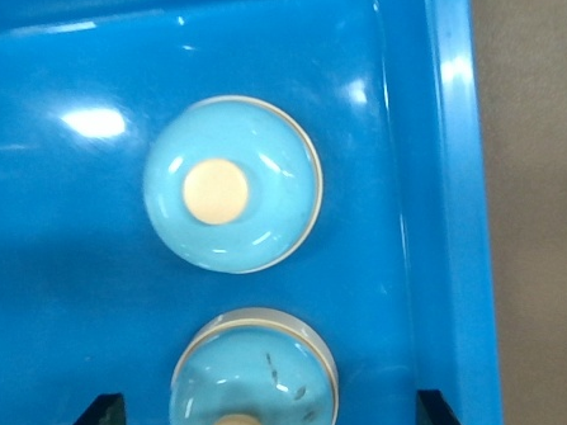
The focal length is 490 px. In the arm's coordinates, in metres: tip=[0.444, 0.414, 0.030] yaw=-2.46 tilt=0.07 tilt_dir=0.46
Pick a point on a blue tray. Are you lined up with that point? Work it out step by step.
Blue tray: pixel (42, 298)
Going straight down, the gripper lands at: (271, 400)
Gap right in the picture ≈ -0.098 m
Gap up in the picture ≈ 0.025 m
Picture right, in the arm's axes = (cos(yaw), sin(yaw)) = (cos(-2.46), sin(-2.46)) = (-0.777, -0.630)
Picture up, in the arm's axes = (-sin(yaw), cos(yaw)) = (0.630, -0.777)
Move = gap right × picture right + gap up × picture up = -0.098 × (-0.777, -0.630) + 0.025 × (0.630, -0.777) = (0.092, 0.042) m
Target = tip + move = (0.444, 0.414) + (0.092, 0.042) = (0.536, 0.456) m
Distance to move = √(0.092² + 0.042²) = 0.101 m
Lined up (within 0.02 m)? 0.101 ≥ 0.02, so no
